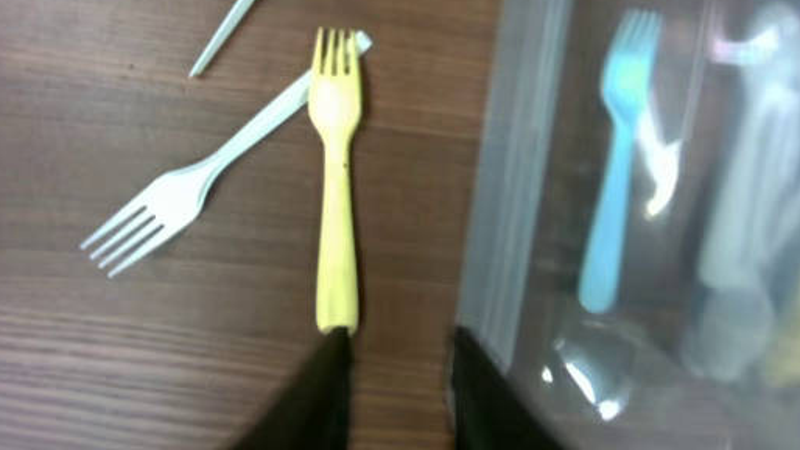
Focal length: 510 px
Q1. Where the white fork seen at <161, 210> is the reference, is the light-blue plastic utensil seen at <631, 58> right or left of it in the photo?
A: right
B: left
A1. A: right

Q2. Given the location of the yellow utensil seen at <789, 363>, what camera-frame translation (left/right, up/down, forward/back) would bring the light-blue plastic utensil seen at <631, 58> to it?
A: right by 10.5 centimeters, down by 17.3 centimeters and forward by 2.5 centimeters
B: left by 10.5 centimeters, up by 17.3 centimeters and forward by 2.5 centimeters
C: left by 10.5 centimeters, down by 17.3 centimeters and forward by 2.5 centimeters
D: right by 10.5 centimeters, up by 17.3 centimeters and forward by 2.5 centimeters
A2. A: right by 10.5 centimeters, down by 17.3 centimeters and forward by 2.5 centimeters

Q3. Is the yellow plastic fork seen at <333, 97> to be moved right or left in the image to line up with the gripper, which stays still?
A: left
B: right
A3. B: right

